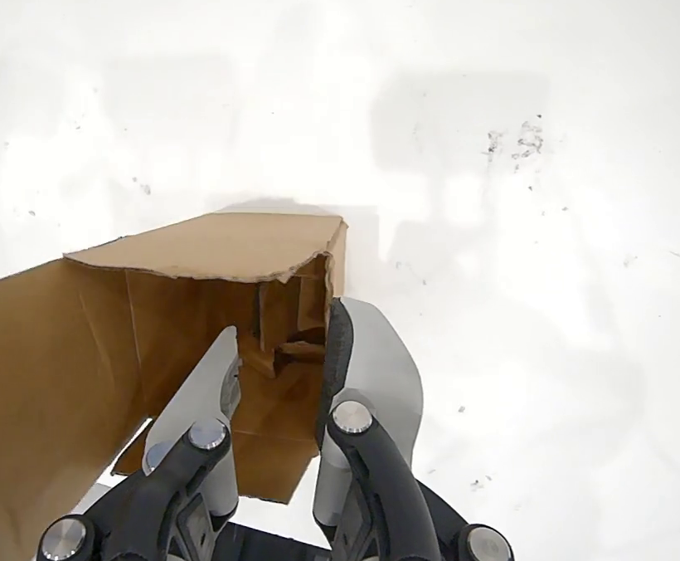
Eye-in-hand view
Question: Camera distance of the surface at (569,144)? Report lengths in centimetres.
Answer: Close to 19.5 cm.

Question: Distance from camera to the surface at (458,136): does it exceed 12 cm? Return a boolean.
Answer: True

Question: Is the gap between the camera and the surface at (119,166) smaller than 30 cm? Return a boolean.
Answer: True

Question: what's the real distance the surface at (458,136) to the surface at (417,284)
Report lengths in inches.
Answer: They're about 2.9 in apart.

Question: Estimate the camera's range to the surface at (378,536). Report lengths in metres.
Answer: Close to 0.062 m.

